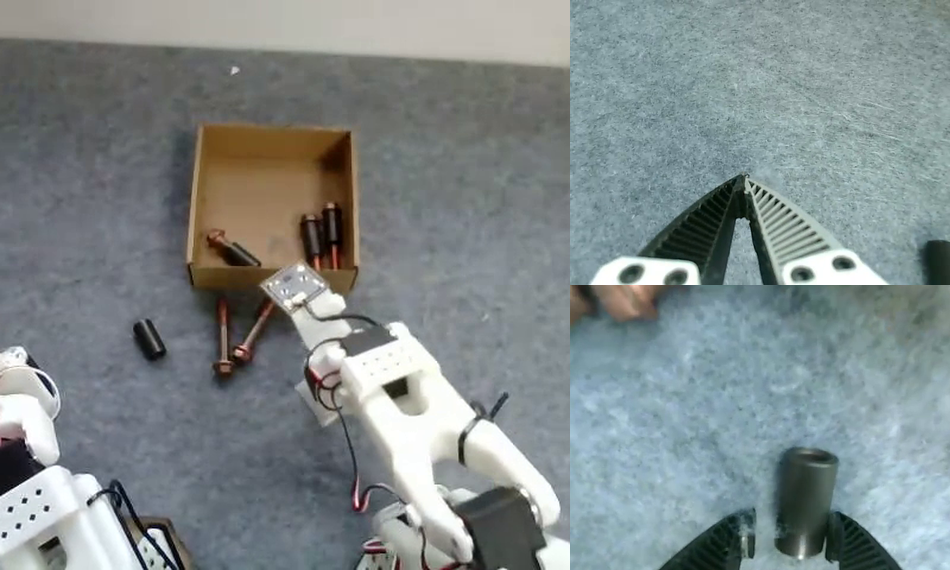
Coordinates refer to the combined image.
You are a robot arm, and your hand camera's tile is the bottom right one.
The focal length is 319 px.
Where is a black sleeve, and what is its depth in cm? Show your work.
Position in the image: (805, 497)
Endpoints: (793, 556), (810, 448)
Apparent size = √((810 - 793)² + (556 - 448)²) = 109 px
True size ≈ 3.8 cm
Depth = focal length · true size / apparent size = 319 · 3.8 / 109 = 11.1 cm
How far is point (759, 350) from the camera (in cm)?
10.2
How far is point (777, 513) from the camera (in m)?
0.120
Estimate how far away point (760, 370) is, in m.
0.104
